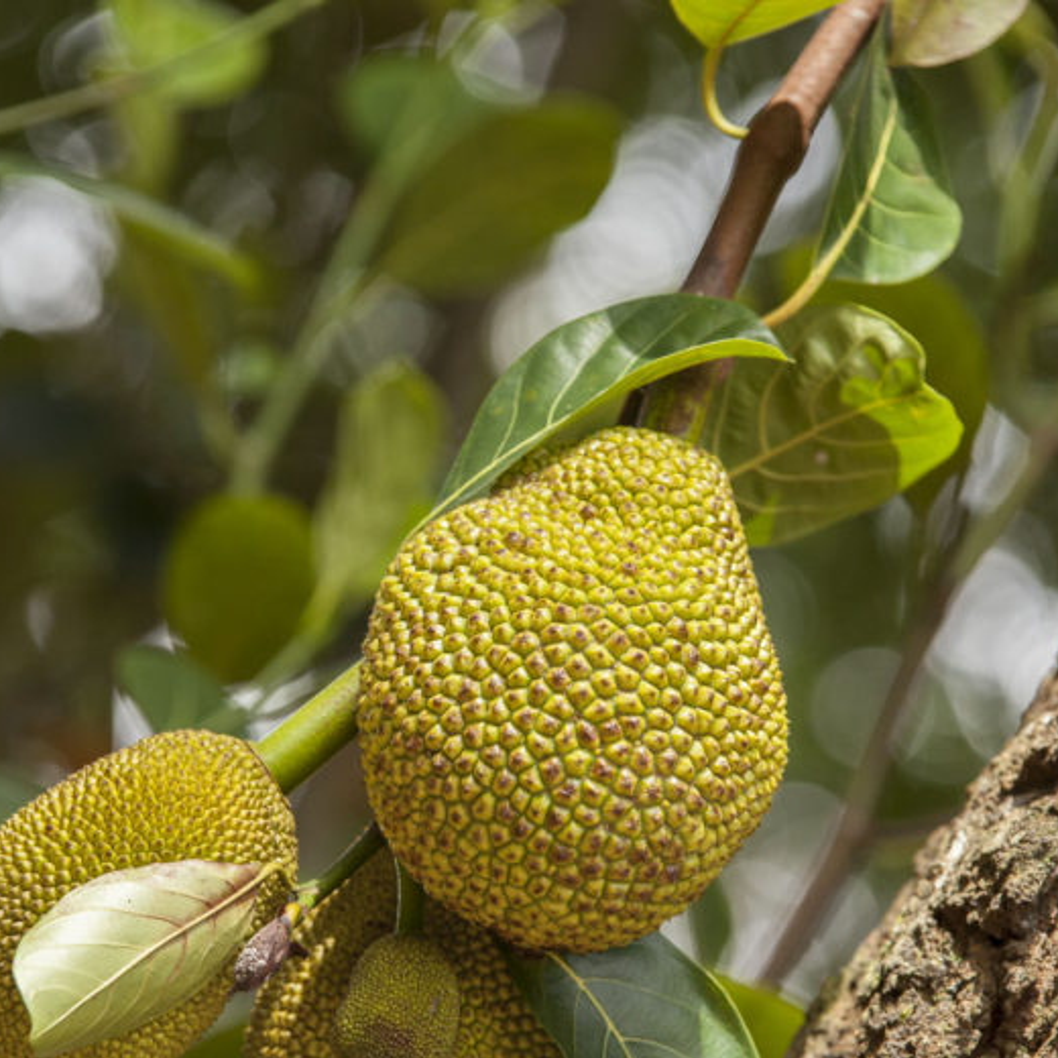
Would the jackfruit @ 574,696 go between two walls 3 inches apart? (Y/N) N
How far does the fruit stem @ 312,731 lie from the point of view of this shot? Looks like 37.6 inches.
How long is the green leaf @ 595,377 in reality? It comes to about 5.7 inches.
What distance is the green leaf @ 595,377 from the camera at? Its depth is about 36.9 inches.
